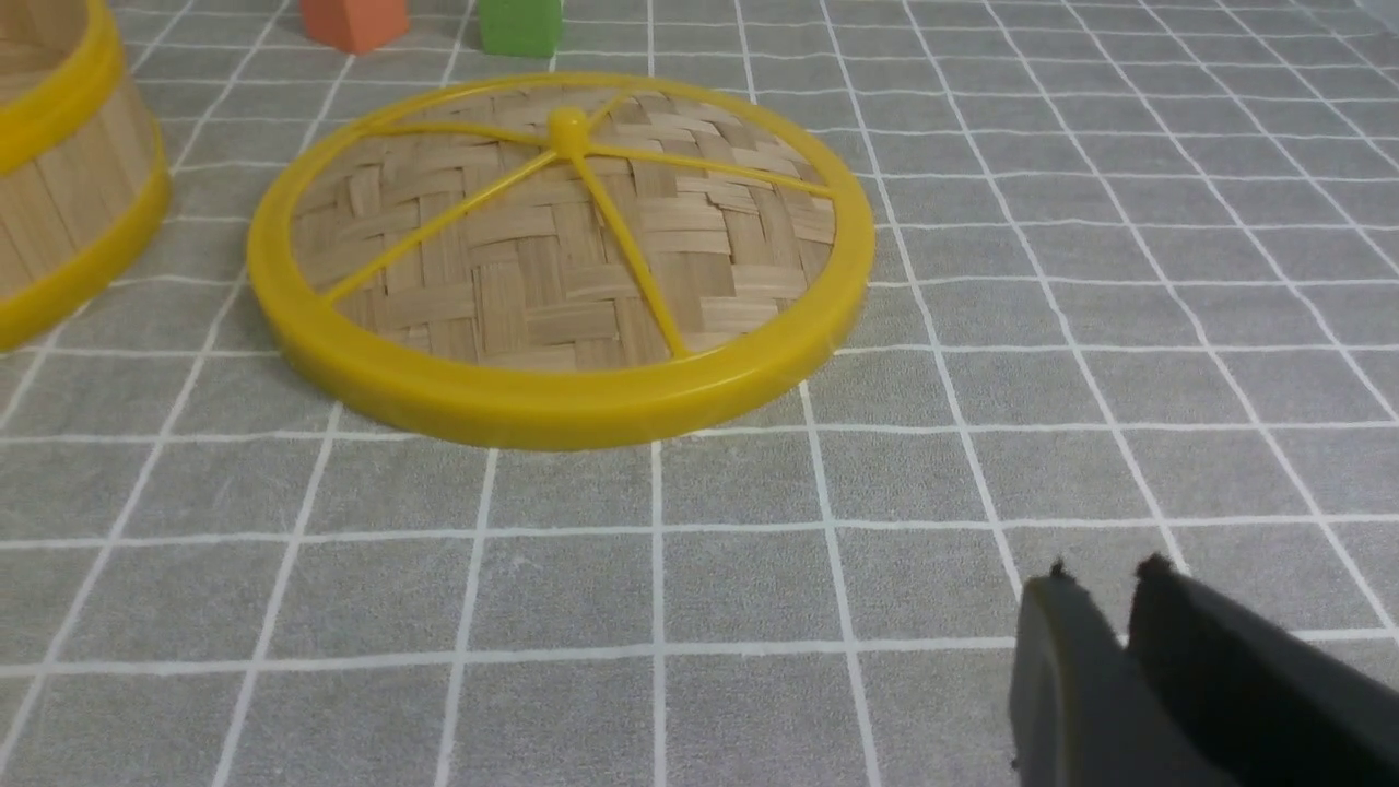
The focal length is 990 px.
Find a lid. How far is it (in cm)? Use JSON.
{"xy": [559, 256], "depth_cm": 32.1}
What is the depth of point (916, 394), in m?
0.33
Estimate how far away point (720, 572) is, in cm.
27.1
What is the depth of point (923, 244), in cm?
39.0
